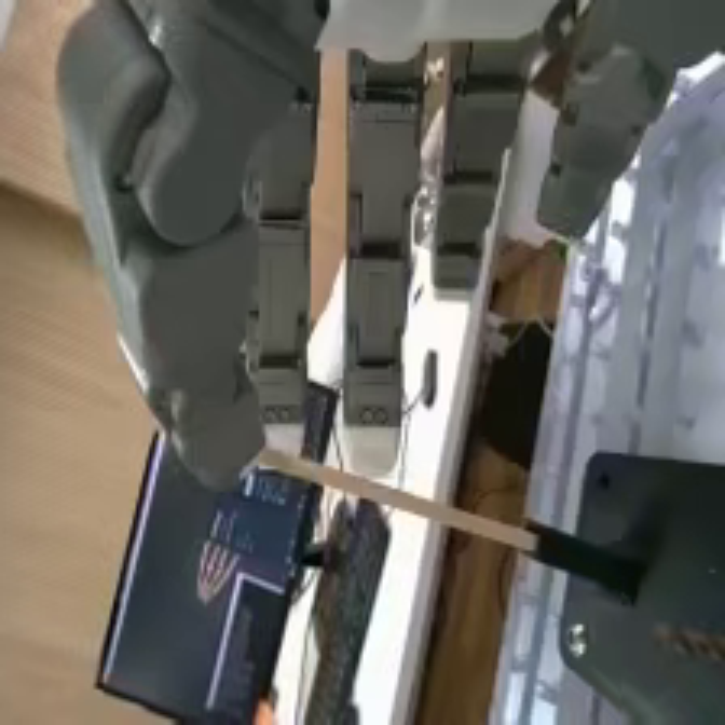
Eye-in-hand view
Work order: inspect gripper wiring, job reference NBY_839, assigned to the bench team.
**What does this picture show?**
A grey robotic hand reaches down over a room with a thin wooden stick at its fingertips, with a monitor, a keyboard on a white desk and a clear plastic structure in view.

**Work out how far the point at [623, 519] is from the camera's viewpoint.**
6.9 inches.

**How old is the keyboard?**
The photo can't show how old the keyboard is.

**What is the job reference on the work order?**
The job reference is NBY_839.

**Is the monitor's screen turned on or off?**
The screen is turned on.

